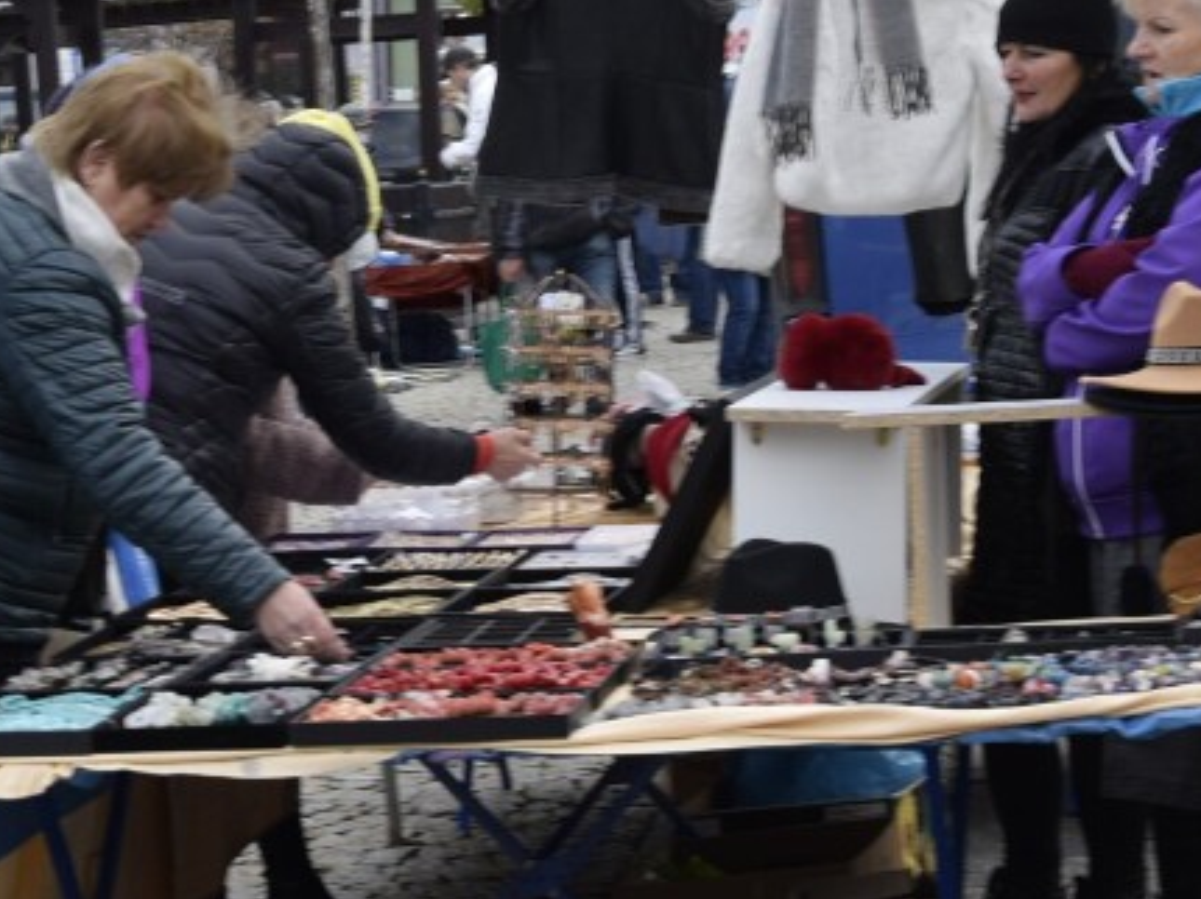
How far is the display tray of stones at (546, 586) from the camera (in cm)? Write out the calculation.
Edges: (453, 608), (620, 603)
Real size ≈ 28.9 cm
Apparent size = sqrt((620 - 453)^2 + (608 - 603)^2) = 167 px
Focal length ≈ 3580 px
Depth = focal length * real size / apparent size = 3580 * 28.9 / 167 = 619.5 cm
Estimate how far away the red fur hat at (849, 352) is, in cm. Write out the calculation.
Edges: (778, 375), (922, 378)
Real size ≈ 24.4 cm
Apparent size = sqrt((922 - 778)^2 + (378 - 375)^2) = 144 px
Depth = focal length * real size / apparent size = 3580 * 24.4 / 144 = 606.6 cm
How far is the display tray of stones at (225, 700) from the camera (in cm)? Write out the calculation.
Edges: (96, 740), (354, 670)
Real size ≈ 37.0 cm
Apparent size = sqrt((354 - 96)^2 + (740 - 670)^2) = 267 px
Depth = focal length * real size / apparent size = 3580 * 37.0 / 267 = 496.1 cm
